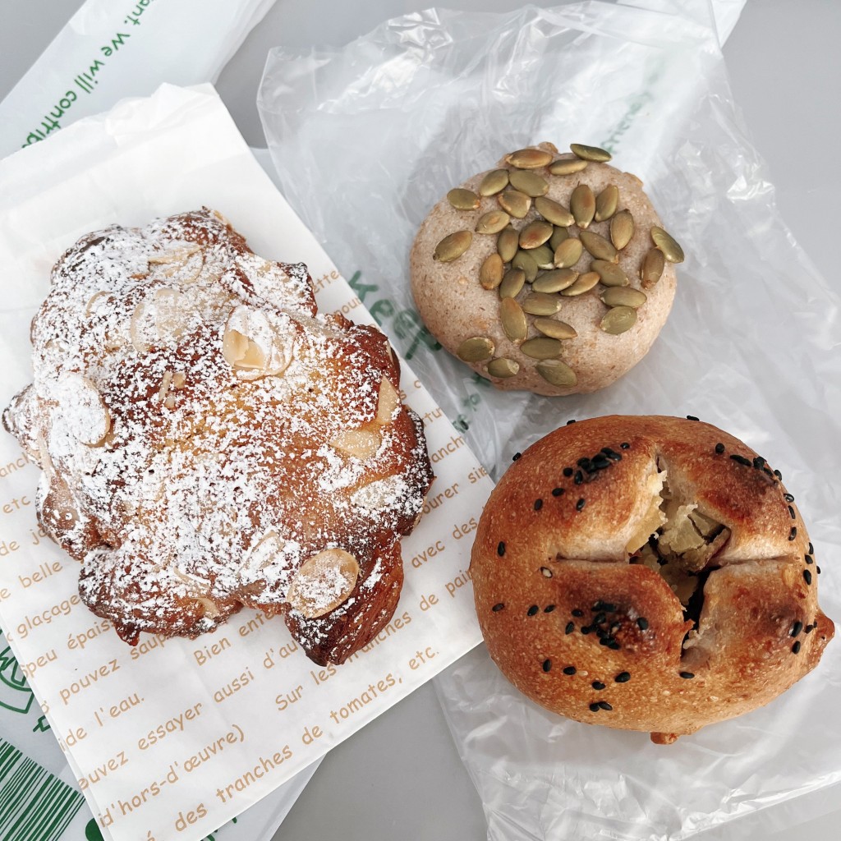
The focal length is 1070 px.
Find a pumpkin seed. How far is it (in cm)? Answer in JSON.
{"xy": [529, 158], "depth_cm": 34.4}
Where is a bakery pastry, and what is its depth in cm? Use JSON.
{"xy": [218, 441], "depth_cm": 29.9}
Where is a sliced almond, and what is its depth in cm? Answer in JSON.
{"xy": [254, 345], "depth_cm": 30.0}
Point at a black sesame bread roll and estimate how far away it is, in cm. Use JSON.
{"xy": [647, 576], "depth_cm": 28.2}
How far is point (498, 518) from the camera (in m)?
0.306
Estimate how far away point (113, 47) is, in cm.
38.9
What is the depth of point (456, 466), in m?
0.336
